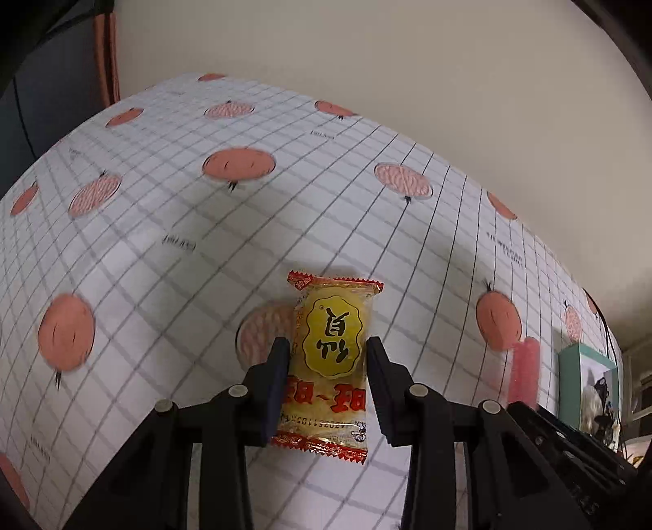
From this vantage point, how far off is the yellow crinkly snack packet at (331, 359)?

I'd say 11.2 cm.

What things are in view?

A snack packet, a round table with a fruit-print grid cloth, a pink cylindrical object, a teal-edged box, a dark chair-like object and black gripper jaws.

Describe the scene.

A black gripper reaches over a round surface covered with a white grid-patterned cloth printed with reddish fruit. A small, shiny packet with red ends and a yellow label lies near the jaws. A pink object and a teal-edged box are on the right, with a plain pale floor or wall beyond.

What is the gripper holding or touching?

Nothing clearly; its open jaws are around a snack packet.

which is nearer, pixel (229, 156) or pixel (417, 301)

It's pixel (417, 301).

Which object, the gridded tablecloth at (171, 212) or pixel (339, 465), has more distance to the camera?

The more distant is the gridded tablecloth at (171, 212).

